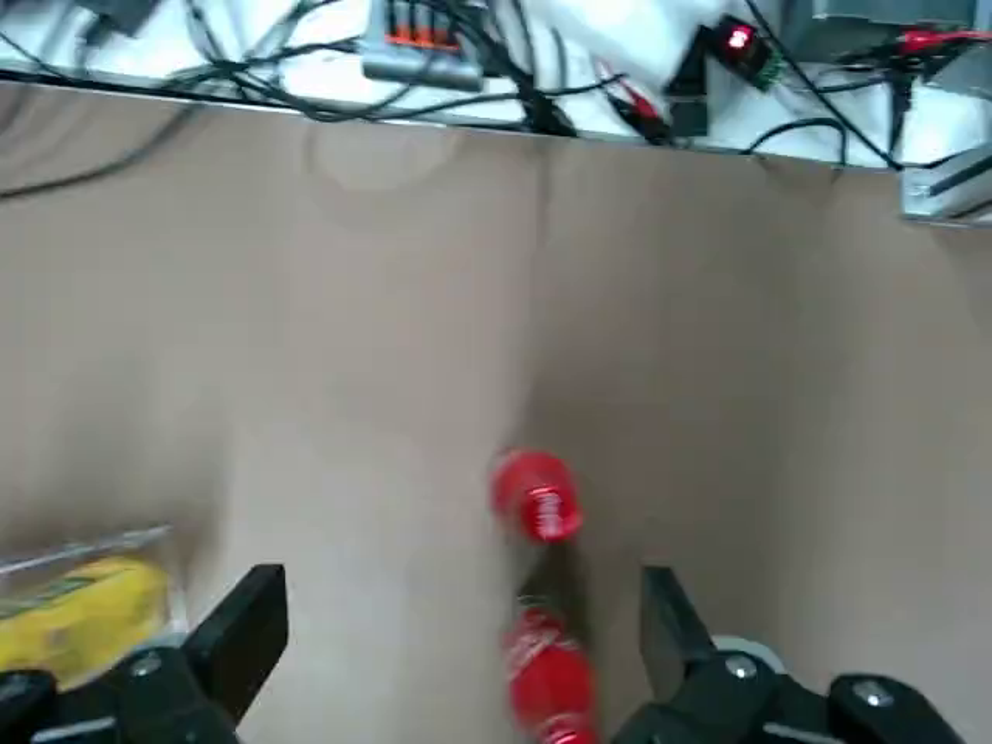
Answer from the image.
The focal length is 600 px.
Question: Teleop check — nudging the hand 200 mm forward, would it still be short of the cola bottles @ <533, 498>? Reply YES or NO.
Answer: NO.

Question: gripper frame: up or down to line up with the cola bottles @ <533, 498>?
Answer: Down.

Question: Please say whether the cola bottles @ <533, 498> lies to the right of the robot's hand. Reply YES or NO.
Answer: YES.

